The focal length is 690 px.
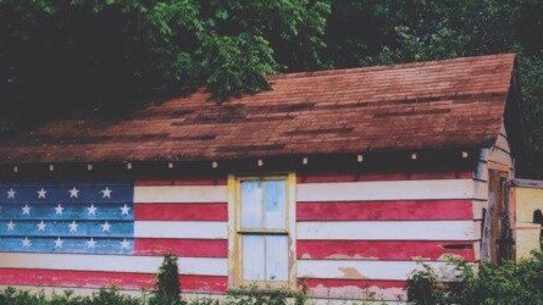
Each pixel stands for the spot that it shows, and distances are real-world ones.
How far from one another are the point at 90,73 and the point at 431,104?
23.5ft

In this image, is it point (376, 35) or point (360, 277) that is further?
point (376, 35)

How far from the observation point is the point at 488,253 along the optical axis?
30.4 ft

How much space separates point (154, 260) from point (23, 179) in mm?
2795

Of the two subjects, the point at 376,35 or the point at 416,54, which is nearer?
the point at 416,54

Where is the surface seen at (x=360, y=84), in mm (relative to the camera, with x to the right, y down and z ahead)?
(1445, -1096, 11295)

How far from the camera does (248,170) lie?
32.8ft

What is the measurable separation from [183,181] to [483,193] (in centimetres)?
431

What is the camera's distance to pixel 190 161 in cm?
1007

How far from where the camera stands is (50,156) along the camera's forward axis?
35.9 ft

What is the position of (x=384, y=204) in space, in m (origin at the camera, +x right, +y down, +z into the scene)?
(1.51, 0.69, 9.19)

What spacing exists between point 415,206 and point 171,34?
614cm

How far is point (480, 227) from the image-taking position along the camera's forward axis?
8896mm

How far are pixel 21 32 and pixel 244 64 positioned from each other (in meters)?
3.89

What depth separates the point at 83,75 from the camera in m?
13.9

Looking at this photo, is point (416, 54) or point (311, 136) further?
point (416, 54)

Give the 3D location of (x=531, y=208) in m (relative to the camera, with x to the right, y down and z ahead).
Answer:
(4.07, 0.87, 10.86)

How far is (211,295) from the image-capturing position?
398 inches

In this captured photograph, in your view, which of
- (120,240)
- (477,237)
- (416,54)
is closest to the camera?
(477,237)

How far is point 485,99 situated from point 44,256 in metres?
7.29

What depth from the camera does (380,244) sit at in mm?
9170

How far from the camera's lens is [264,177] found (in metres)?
9.99

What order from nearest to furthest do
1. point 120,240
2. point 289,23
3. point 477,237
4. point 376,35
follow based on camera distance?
point 477,237 < point 120,240 < point 289,23 < point 376,35
